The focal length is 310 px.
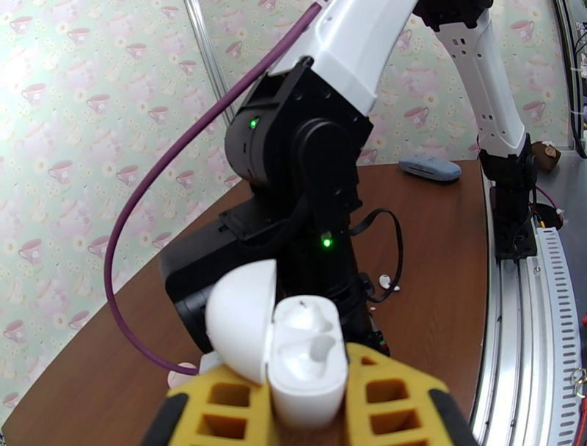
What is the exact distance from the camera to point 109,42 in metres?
0.61

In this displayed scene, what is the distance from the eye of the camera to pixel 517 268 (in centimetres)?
33.8

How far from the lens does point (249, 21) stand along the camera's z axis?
0.80 m

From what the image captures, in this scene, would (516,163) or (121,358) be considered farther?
(121,358)

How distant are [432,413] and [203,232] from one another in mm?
164

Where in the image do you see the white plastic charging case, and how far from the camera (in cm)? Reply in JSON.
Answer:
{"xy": [307, 367], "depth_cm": 6.6}

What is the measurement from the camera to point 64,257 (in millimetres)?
521

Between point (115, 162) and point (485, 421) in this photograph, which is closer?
point (485, 421)

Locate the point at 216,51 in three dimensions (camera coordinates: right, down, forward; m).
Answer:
(-0.285, -0.528, 0.907)

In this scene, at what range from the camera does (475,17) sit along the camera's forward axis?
22.1 cm

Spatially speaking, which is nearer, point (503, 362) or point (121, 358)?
point (503, 362)

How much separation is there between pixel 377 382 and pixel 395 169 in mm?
684

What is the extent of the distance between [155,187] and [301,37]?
695 millimetres

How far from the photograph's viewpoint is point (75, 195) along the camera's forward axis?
557 mm

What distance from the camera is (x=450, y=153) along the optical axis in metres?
0.72

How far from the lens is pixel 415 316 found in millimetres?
340

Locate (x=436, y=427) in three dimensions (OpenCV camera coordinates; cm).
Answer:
(2.9, 4.6, 4.7)

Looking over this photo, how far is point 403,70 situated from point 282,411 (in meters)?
0.77
